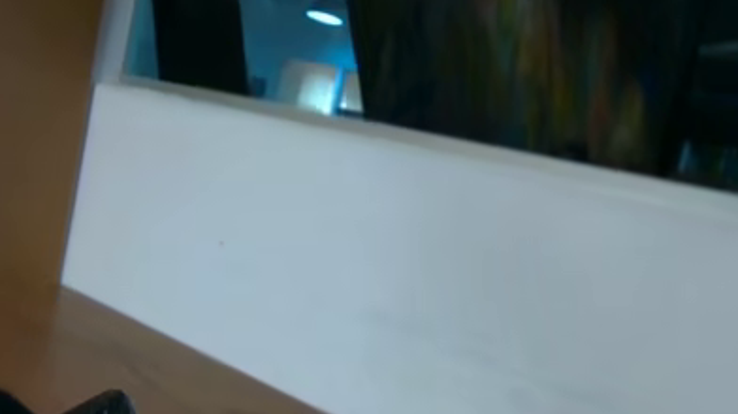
1. Is the camera more than 2000 millimetres away from pixel 283,317? True or false?
false
2. In this image, which is closer: pixel 279,411 or pixel 76,264?
Pixel 279,411 is the nearer one.
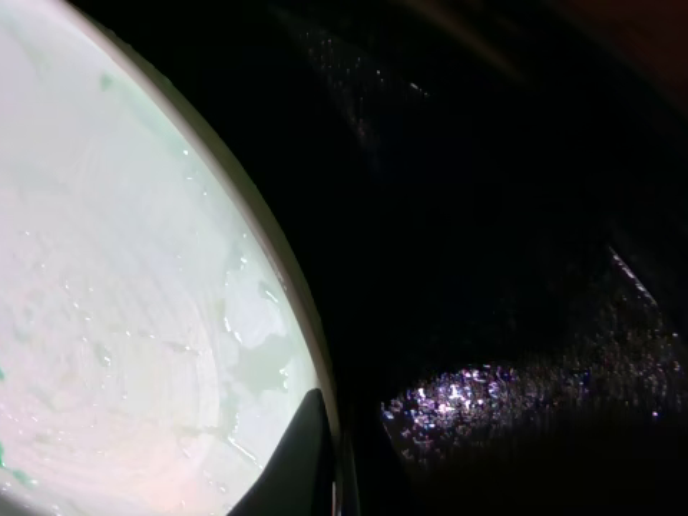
3. Is the camera more than 100 millimetres away from pixel 682,264? True or false?
false
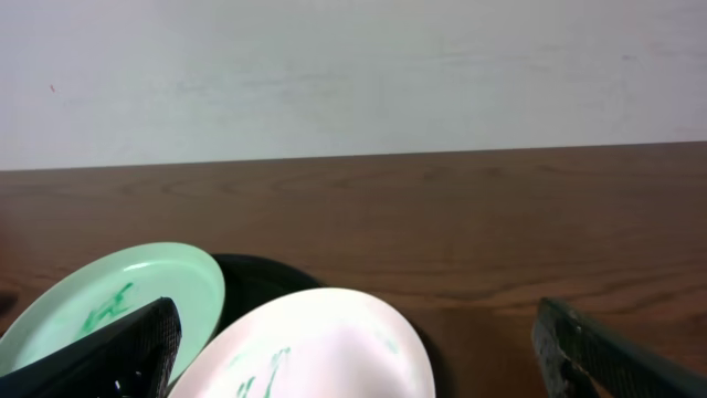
4. Is the camera more than 850 millimetres away from pixel 569,20? True or false?
false
